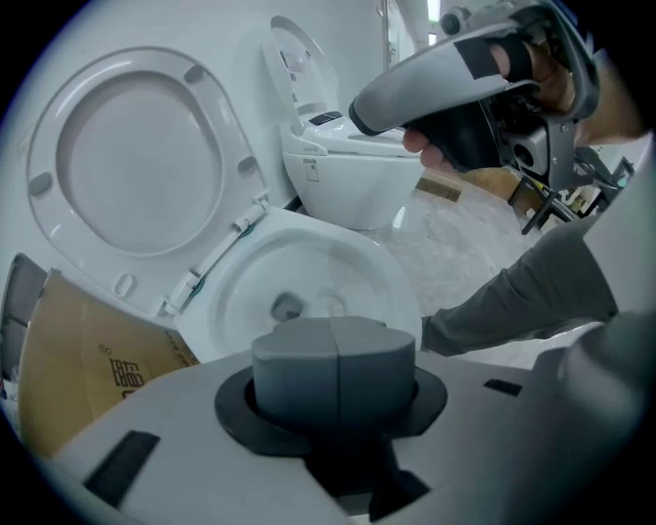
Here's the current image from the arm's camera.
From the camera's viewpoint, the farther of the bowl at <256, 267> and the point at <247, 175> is the bowl at <256, 267>.
